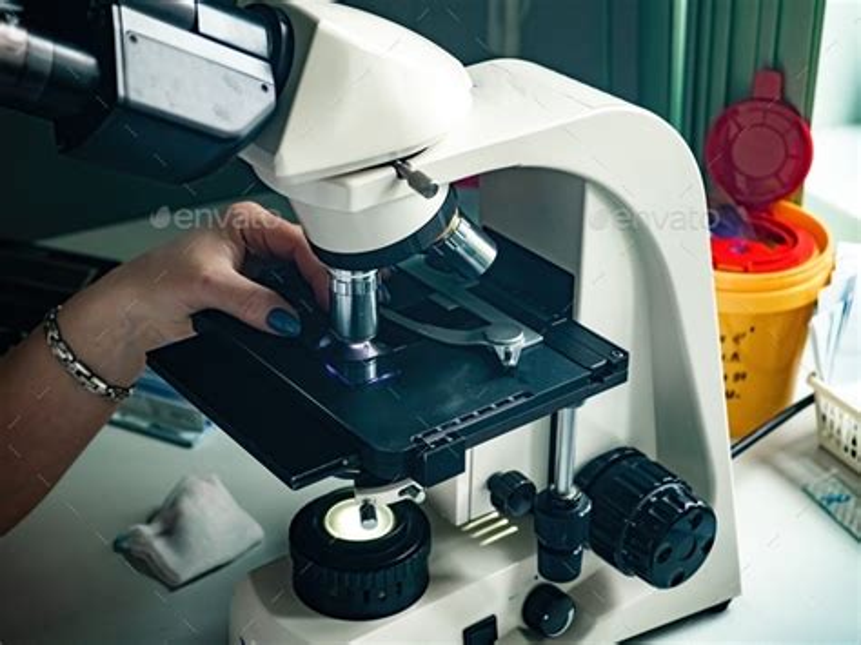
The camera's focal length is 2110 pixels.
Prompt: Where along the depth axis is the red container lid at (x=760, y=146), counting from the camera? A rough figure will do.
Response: That's 134 centimetres.

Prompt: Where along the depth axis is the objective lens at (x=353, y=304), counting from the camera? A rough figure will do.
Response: That's 103 centimetres.

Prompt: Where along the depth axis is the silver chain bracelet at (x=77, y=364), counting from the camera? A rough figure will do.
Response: That's 120 centimetres.

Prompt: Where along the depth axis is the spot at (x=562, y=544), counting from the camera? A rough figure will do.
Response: That's 108 centimetres.

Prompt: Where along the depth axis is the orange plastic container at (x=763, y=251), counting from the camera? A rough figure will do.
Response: That's 132 centimetres.

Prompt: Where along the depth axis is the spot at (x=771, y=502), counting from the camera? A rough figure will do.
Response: That's 126 centimetres.

